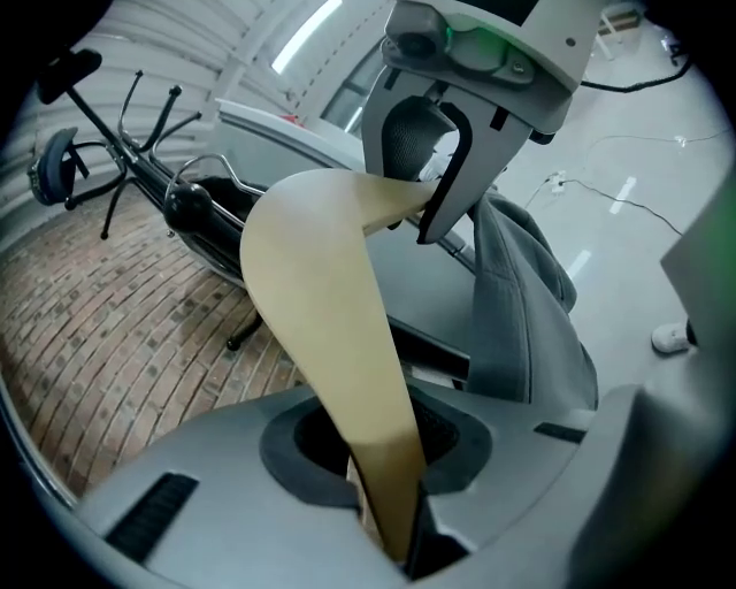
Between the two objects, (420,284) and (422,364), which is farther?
(420,284)

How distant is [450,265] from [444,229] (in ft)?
1.446

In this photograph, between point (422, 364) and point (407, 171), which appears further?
point (422, 364)

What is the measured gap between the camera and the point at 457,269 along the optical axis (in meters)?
0.502

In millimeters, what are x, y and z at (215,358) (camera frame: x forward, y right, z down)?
(402, -460, 200)

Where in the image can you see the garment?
(523, 300)

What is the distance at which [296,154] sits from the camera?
344 millimetres

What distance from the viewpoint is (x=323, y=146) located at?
0.332 m

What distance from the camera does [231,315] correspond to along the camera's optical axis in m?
0.525

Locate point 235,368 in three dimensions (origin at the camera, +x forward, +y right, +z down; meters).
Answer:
(0.421, -0.402, 0.231)

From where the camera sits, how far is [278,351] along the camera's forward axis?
1.781 ft

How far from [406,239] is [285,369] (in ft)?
1.807

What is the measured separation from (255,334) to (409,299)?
0.543 meters

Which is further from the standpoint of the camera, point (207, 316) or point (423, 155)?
point (207, 316)

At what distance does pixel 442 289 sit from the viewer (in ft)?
1.751

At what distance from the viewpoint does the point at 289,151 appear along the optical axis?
0.338 metres

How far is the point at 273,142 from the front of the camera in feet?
1.049

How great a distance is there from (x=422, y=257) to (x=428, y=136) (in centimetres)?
40.1
